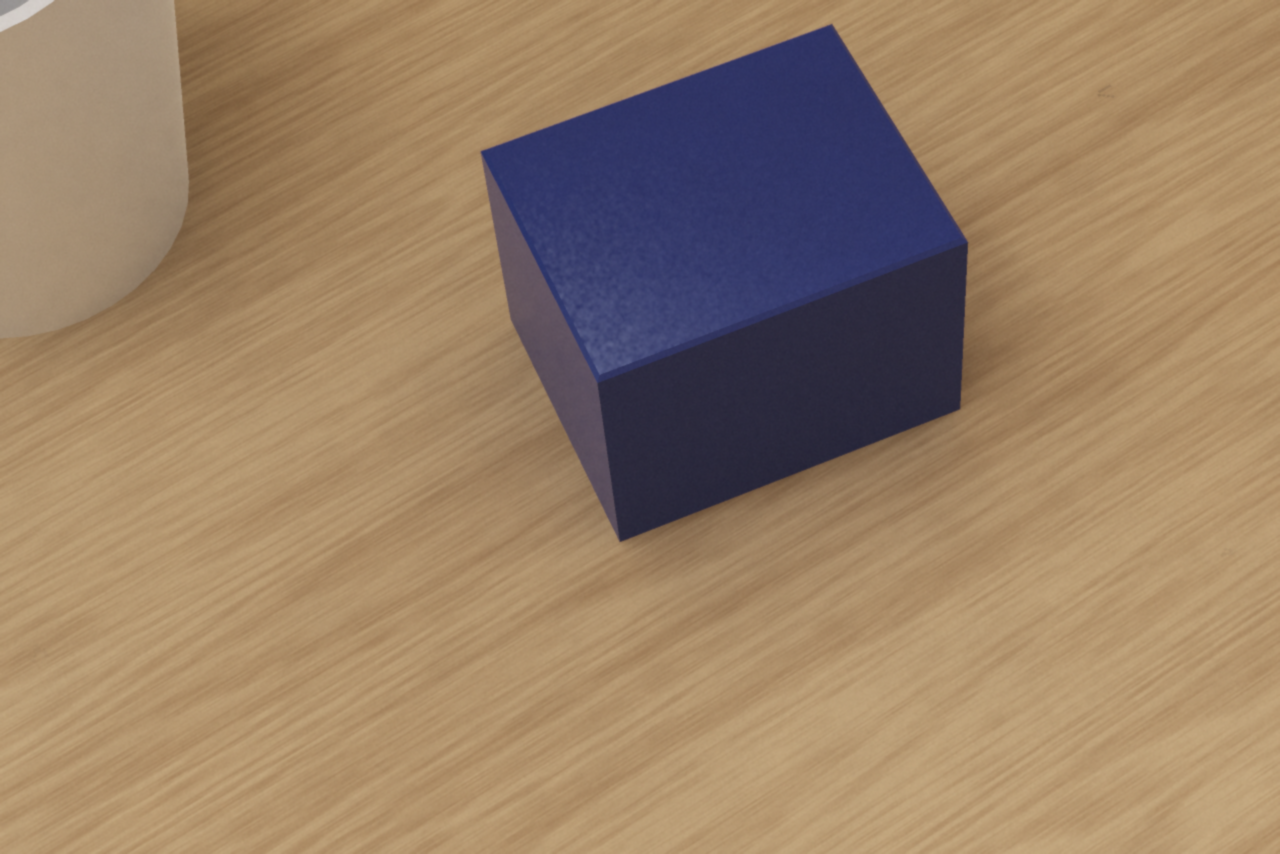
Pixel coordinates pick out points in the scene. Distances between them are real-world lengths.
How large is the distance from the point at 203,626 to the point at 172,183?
0.291 ft

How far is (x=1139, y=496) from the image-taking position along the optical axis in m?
0.49

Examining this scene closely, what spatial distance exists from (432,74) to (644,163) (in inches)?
3.75

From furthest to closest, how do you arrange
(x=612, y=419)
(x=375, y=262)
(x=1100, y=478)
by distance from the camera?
(x=375, y=262), (x=1100, y=478), (x=612, y=419)

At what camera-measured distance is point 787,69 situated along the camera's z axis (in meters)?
0.48

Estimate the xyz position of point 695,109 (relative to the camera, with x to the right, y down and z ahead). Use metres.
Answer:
(0.010, -0.054, 0.480)

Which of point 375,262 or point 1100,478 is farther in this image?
point 375,262

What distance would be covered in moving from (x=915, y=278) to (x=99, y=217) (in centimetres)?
14.9

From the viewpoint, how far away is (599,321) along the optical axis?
17.95 inches

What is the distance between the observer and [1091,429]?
49.8 centimetres

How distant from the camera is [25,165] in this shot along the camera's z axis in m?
0.48

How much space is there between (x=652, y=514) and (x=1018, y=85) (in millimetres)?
122

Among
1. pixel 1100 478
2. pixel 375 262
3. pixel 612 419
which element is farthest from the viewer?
pixel 375 262

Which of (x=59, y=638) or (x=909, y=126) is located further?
(x=909, y=126)

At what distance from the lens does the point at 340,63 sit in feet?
1.83

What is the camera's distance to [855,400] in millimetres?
485

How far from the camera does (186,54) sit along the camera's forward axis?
1.847 feet

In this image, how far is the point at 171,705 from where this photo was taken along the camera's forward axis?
1.573ft

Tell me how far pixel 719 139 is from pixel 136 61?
3.99 inches

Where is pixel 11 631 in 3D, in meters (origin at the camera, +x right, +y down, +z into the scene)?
(-0.110, 0.036, 0.490)

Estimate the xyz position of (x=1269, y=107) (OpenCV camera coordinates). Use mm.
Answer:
(121, -61, 536)

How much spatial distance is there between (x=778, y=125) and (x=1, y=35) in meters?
0.13
